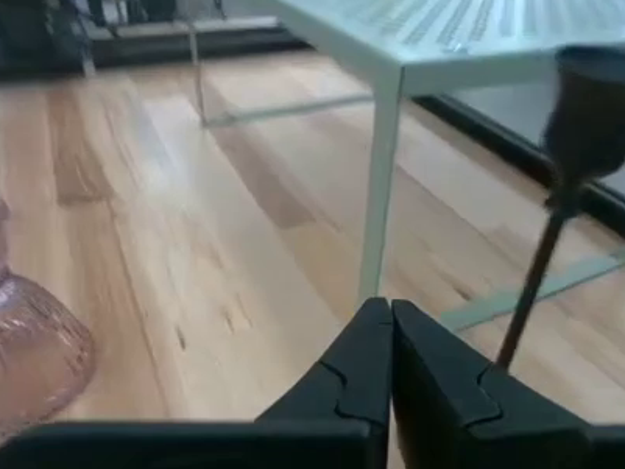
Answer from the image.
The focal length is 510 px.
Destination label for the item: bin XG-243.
Query: From this vantage point, how far off is point [106, 365]?
Result: 257 mm
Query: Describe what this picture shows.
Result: Black gripper jaws are in front of a wood-plank surface with a pale green metal stand, a clear pinkish object at the left and a dark cup-shaped object on a thin stem at the right.
Query: Point [83, 164] closer than point [203, 293]? Answer yes or no.
Result: no
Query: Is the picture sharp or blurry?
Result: The picture is somewhat blurry, with soft edges on most things.
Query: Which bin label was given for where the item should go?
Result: Bin XG-243
Query: Does point [321, 324] or the point at [575, 153] sit farther from the camera?
Result: point [321, 324]
Query: Which lies at a shorter distance from the camera: point [441, 42] or point [516, 362]?
Result: point [441, 42]
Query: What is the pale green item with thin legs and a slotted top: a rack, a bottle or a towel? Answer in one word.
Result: Rack
